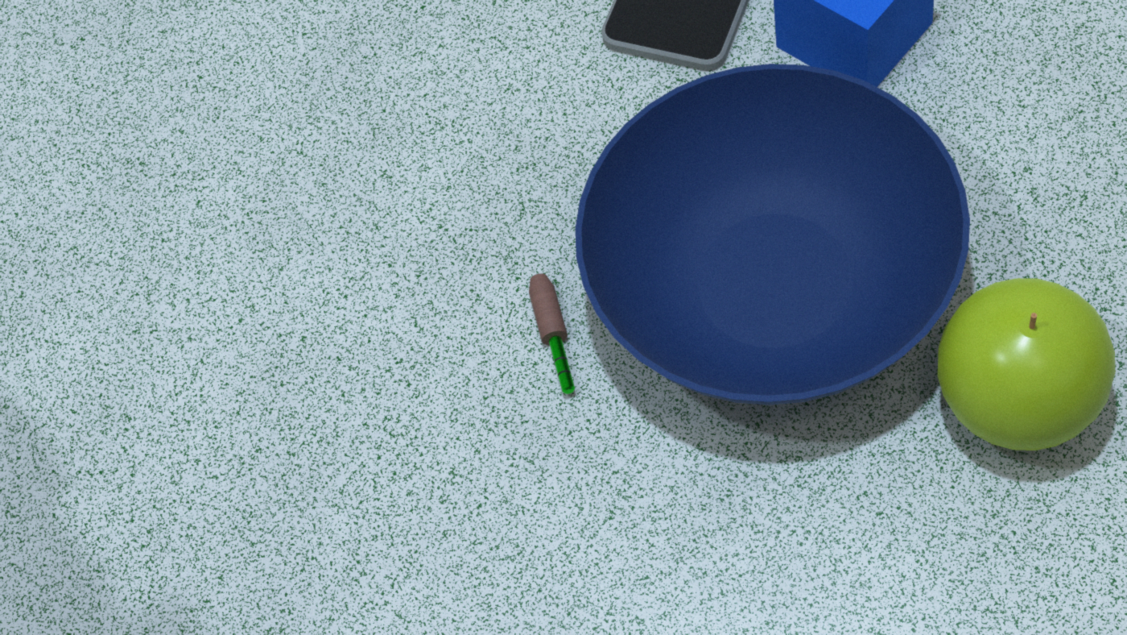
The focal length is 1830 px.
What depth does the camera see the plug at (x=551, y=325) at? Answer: ~87.8 centimeters
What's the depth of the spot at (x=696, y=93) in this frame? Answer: ~88.4 centimeters
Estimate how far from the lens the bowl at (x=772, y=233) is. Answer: ~89.6 centimeters
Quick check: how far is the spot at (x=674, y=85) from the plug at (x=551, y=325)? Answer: ~15.8 centimeters
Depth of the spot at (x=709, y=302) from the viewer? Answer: ~88.2 centimeters
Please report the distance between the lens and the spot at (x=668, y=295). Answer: ~88.3 centimeters
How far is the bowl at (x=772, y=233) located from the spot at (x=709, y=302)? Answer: ~4.8 centimeters
